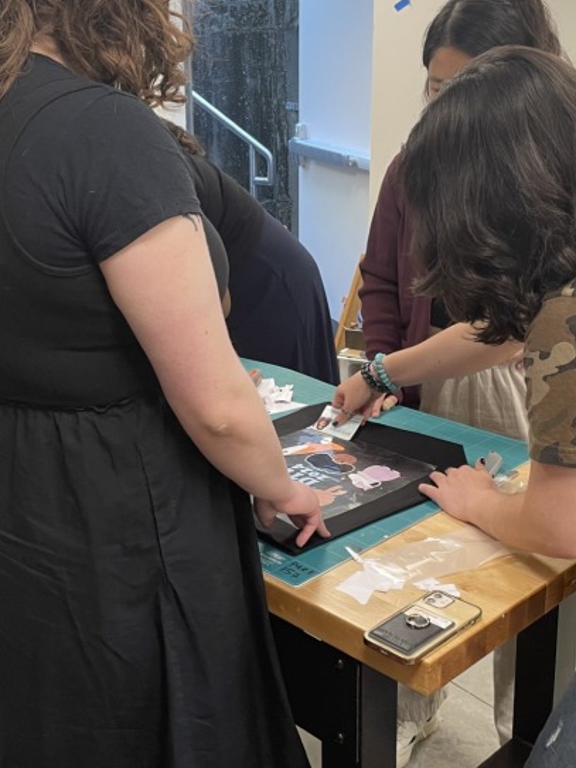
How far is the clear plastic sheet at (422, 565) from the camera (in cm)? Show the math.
Endpoints: (337, 589), (504, 547)
Actual span: about 20.6 cm
Span in pixels = sqrt((504 - 337)^2 + (589 - 547)^2) = 172 px
Focal length: about 1030 px
Distance = focal length * actual span / span in pixels = 1030 * 20.6 / 172 = 123.4 cm
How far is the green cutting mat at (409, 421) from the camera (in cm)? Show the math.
Endpoints: (247, 362), (527, 457)
Actual span: about 38.3 cm
Span in pixels = sqrt((527 - 247)^2 + (457 - 362)^2) = 296 px
Distance = focal length * actual span / span in pixels = 1030 * 38.3 / 296 = 133.3 cm
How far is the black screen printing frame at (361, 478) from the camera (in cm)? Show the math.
Endpoints: (255, 528), (462, 446)
Actual span: about 32.1 cm
Span in pixels = sqrt((462 - 255)^2 + (528 - 446)^2) = 223 px
Distance = focal length * actual span / span in pixels = 1030 * 32.1 / 223 = 148.3 cm
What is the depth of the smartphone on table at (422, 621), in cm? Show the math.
Endpoints: (382, 652), (464, 599)
Actual span: about 10.3 cm
Span in pixels = sqrt((464 - 382)^2 + (652 - 599)^2) = 98 px
Distance = focal length * actual span / span in pixels = 1030 * 10.3 / 98 = 108.3 cm
